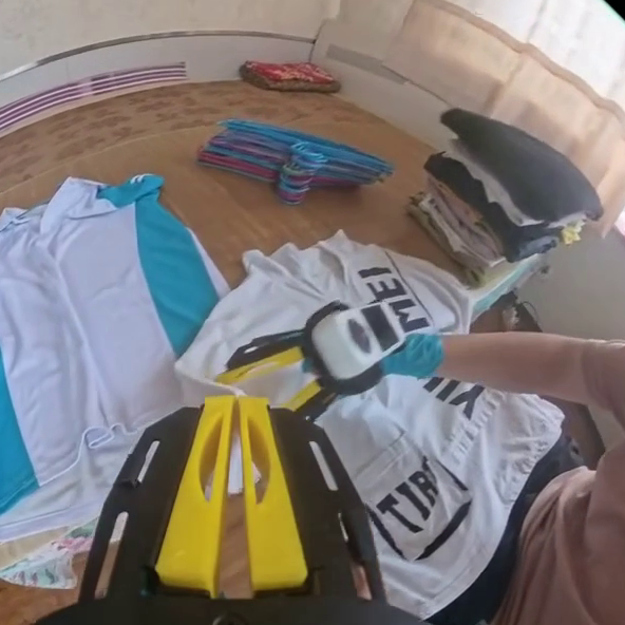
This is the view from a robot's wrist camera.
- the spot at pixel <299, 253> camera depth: 57.2 centimeters
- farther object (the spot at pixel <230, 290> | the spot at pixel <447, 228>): the spot at pixel <447, 228>
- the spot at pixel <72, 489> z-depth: 23.7 centimeters
